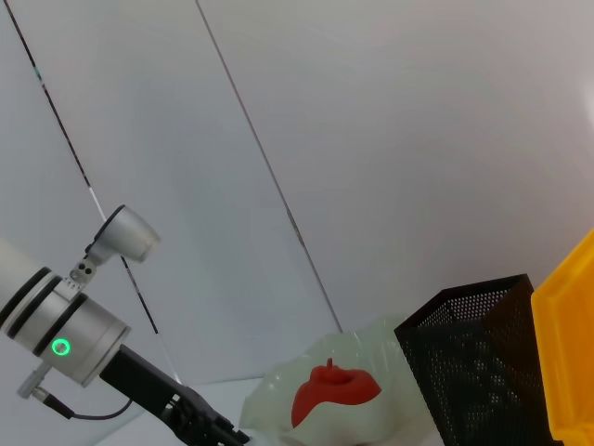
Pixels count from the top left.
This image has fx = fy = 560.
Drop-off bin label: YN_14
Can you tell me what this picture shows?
A silver and black robot arm stands at the left in front of pale panels, with a red item on pale plastic, a black mesh container and part of a yellow-orange object to the right.
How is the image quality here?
The scene is fairly evenly lit but the picture looks a little soft and grainy.
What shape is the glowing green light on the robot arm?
A ring
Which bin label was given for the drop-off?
YN_14
depth from camera for the pen holder located at (474, 372)
Report lengths in metres. A rough figure will do. Use a full sentence.
The pen holder located at (474, 372) lies at roughly 0.36 meters from the camera.
what is distance of the point at (179, 38) to the camera
Report lengths in metres. A rough figure will do. Use a full sentence.
In this image, the depth of the point at (179, 38) is roughly 0.72 meters.
